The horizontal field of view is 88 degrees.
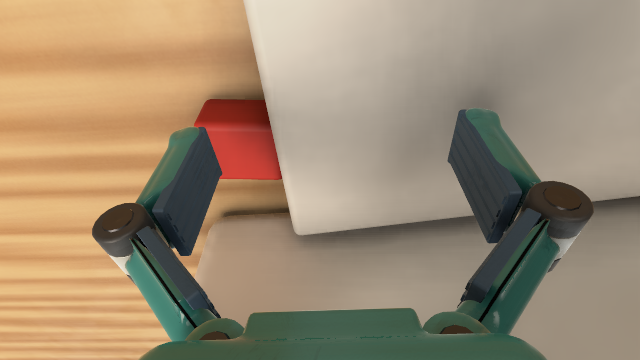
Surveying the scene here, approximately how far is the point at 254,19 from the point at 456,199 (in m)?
0.149

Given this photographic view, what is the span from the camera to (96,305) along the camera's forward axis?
372 millimetres

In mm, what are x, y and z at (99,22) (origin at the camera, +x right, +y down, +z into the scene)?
(-106, -76, 161)

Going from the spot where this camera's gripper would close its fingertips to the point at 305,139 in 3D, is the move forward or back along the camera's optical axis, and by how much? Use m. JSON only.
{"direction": "forward", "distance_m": 0.024}

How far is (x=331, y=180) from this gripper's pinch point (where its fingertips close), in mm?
47

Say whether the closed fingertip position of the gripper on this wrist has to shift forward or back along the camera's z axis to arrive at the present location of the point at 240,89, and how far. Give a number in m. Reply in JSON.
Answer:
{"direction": "forward", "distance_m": 0.049}

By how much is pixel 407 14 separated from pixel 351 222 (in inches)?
4.76

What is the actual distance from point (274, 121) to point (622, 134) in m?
0.180

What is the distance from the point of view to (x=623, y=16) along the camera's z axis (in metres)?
0.131

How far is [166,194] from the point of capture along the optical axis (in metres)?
0.103

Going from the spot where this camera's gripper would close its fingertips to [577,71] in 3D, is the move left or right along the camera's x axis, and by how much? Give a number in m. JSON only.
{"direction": "right", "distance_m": 0.109}

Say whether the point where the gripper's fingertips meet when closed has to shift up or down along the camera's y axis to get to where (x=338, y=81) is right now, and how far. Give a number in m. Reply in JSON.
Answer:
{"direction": "up", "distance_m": 0.026}

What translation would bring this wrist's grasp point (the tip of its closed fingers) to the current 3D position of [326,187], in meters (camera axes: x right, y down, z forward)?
(-0.001, 0.019, 0.048)

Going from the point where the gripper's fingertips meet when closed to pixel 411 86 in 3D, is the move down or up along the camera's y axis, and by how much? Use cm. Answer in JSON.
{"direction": "up", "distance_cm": 2.5}

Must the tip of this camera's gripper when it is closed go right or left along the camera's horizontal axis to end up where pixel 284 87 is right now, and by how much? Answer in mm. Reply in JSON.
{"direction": "left", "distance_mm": 19}

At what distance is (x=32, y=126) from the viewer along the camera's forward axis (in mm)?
204

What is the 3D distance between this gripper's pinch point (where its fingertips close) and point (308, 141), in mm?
27

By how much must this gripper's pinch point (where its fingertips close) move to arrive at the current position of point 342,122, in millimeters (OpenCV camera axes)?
(6, -11, 19)

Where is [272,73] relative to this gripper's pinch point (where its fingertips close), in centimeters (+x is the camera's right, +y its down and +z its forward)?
(-2.4, -2.8, 0.0)

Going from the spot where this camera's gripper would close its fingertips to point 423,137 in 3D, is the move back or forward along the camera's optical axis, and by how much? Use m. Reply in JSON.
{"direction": "forward", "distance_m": 0.029}
